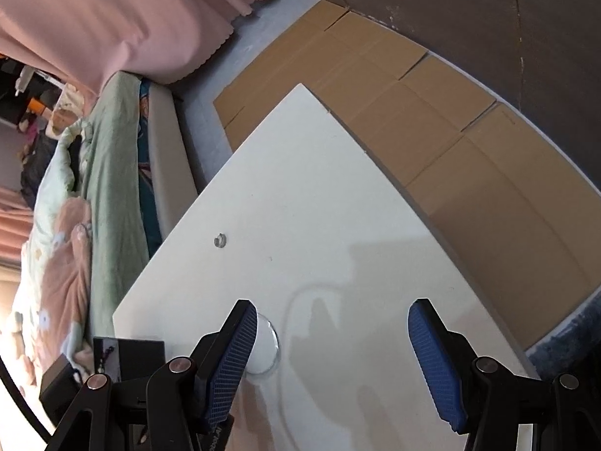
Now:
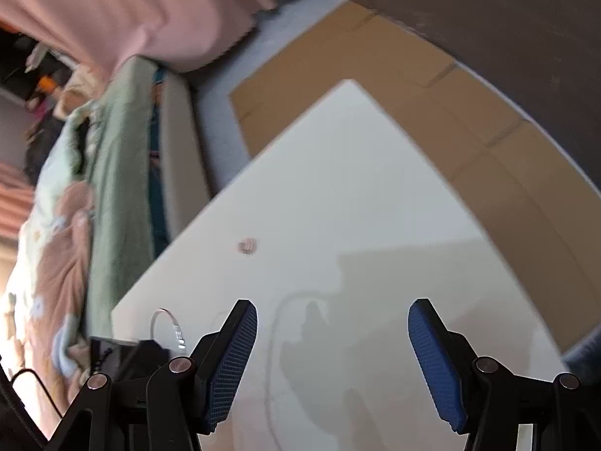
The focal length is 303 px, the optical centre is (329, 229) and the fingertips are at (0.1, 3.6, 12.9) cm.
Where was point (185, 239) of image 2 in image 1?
[174, 239]
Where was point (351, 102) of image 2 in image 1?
[303, 103]
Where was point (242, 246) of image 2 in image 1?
[217, 241]
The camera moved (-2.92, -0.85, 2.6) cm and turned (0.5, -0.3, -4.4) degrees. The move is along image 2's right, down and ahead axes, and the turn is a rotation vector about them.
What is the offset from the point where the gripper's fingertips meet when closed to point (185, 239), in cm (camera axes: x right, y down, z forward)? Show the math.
In image 1: (174, 239)
Lens distortion: too large to triangulate
Depth by eye: about 28.7 cm
Right of the camera: about -14.9 cm
Down from the camera: about 1.0 cm
Offset = (right, down, depth) - fingertips = (-14.9, 1.0, 28.7) - (0.1, 3.6, 12.9) = (-15.0, -2.6, 15.8) cm
Between the fingers? no
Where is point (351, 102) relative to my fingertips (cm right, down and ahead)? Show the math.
In image 1: (303, 103)
Lens distortion: small
Corrected for the turn = (303, 103) rotated by (-0.5, 0.3, 4.4) degrees = (314, 105)
Shift in x = 314 - 351 = -37 px
Pixels from centre = 314 - 329 = -15 px
Depth = (focal length * move right - pixels from centre * move ahead) / shift = (303 * (-2.92) - (-15) * 2.6) / (-37) = (-884.76 - (-39)) / (-37) = -845.76 / (-37) = 22.9 cm
Right of the camera: about 1.7 cm
Down from the camera: about -10.2 cm
Offset = (right, down, depth) - fingertips = (1.7, -10.2, 22.9) - (0.1, 3.6, 12.9) = (1.6, -13.8, 10.0) cm
Between the fingers? no
